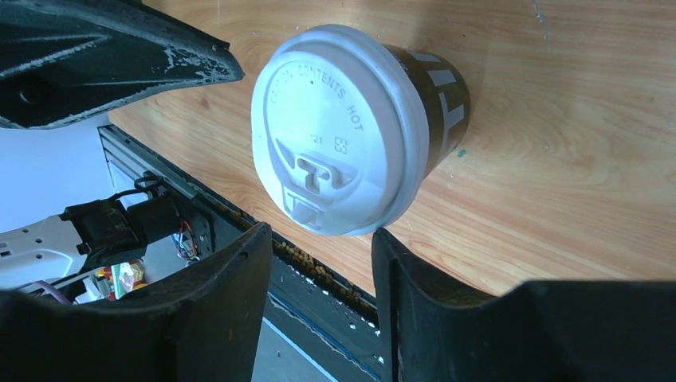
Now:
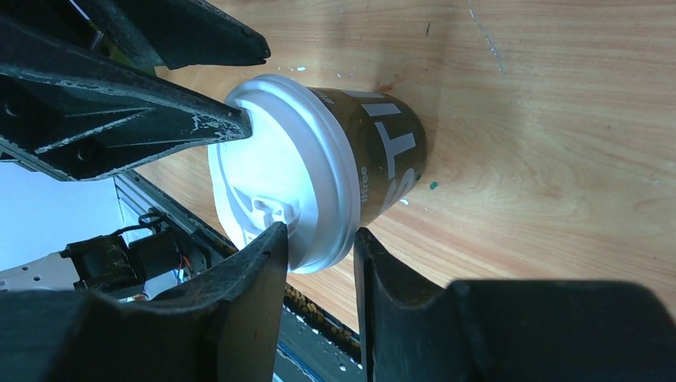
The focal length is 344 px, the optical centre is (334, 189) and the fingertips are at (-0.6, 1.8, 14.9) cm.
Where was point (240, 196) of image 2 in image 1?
[282, 150]
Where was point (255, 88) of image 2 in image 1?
[321, 40]
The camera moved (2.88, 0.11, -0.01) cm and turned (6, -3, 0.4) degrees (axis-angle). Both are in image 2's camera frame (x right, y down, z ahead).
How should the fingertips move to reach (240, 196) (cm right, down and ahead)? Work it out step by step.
Same point in image 1: (282, 150)
Lens distortion: small
Corrected for the turn = (282, 150) rotated by (-6, 3, -0.4) degrees = (300, 187)
Parallax in x = 300 - 240 = 60 px
Pixels from centre = 300 - 334 = -34 px
Depth = (focal length · move right - pixels from centre · move ahead) / parallax = (344 · 2.88 - (-34) · (-0.01)) / 60 = (990.72 - 0.34) / 60 = 990.38 / 60 = 16.5 cm
Right of the camera = (x - centre x) · depth / focal length = (240 - 334) · 16.5 / 344 = -4.5 cm
Down from the camera = (y - centre y) · depth / focal length = (196 - 189) · 16.5 / 344 = 0.3 cm
Offset = (right, down, depth) - fingertips = (-4.5, 0.3, 16.5) - (-0.6, 1.8, 14.9) = (-3.9, -1.5, 1.6) cm
Between the fingers? no
